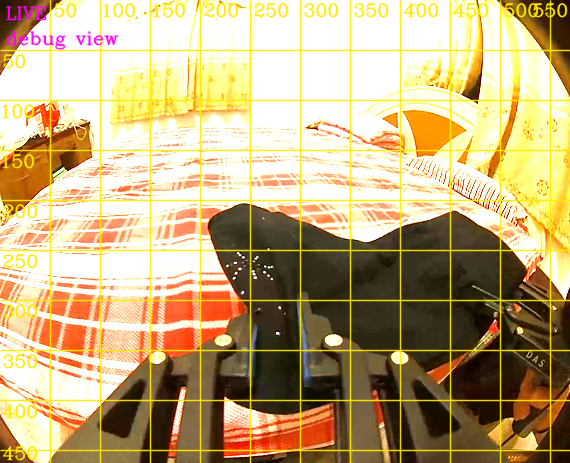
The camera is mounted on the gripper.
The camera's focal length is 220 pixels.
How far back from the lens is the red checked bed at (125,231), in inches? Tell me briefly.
Close to 10.6 in.
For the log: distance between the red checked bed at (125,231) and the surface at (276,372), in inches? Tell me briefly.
Roughly 12.0 in in a straight line.
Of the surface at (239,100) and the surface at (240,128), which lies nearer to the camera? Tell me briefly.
It's the surface at (240,128).
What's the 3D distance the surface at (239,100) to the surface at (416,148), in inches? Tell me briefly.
I get 68.7 in.
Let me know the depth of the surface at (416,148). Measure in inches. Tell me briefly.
It's about 47.1 in away.
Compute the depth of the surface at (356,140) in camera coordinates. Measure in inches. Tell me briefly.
Somewhere near 47.1 in.
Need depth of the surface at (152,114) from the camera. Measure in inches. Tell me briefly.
Around 66.8 in.
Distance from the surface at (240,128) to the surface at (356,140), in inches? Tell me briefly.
29.1 in or so.
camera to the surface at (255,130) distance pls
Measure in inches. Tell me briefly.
Approximately 46.8 in.
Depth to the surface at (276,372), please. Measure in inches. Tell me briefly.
Close to 3.4 in.
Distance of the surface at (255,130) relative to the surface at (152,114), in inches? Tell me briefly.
Around 56.5 in, point to point.
